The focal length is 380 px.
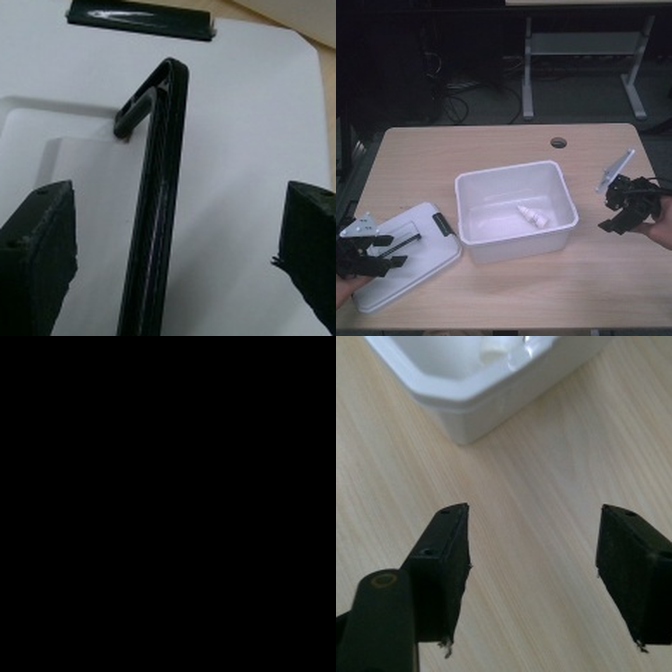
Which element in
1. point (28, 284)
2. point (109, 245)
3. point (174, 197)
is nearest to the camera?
point (28, 284)

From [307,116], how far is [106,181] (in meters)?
0.093

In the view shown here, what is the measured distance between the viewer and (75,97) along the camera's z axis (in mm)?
161

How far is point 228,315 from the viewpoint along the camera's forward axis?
0.444ft

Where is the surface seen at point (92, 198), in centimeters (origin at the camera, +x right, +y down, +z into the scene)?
(-2.9, 1.2, 14.3)

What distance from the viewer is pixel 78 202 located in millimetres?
143

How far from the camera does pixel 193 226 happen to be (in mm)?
146

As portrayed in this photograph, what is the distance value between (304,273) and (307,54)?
0.412ft

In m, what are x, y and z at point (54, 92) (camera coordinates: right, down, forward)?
(-0.050, -0.033, 0.162)

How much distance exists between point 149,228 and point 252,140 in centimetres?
8.3

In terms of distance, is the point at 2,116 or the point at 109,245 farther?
the point at 2,116

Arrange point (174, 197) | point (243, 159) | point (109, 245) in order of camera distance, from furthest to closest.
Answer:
point (243, 159), point (109, 245), point (174, 197)

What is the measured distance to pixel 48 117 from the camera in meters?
0.160

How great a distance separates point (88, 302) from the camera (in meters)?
0.129

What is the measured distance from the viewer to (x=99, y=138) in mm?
158

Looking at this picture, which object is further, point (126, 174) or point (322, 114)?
point (322, 114)

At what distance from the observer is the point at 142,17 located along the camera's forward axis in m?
0.178

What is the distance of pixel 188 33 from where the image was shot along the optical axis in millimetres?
178

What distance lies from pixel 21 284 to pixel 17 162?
95 millimetres

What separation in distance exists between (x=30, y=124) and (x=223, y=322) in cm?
11.2

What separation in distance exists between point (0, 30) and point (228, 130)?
115 mm

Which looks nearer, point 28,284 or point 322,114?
point 28,284

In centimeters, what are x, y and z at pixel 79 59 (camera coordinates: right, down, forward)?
(-4.0, -4.9, 16.9)
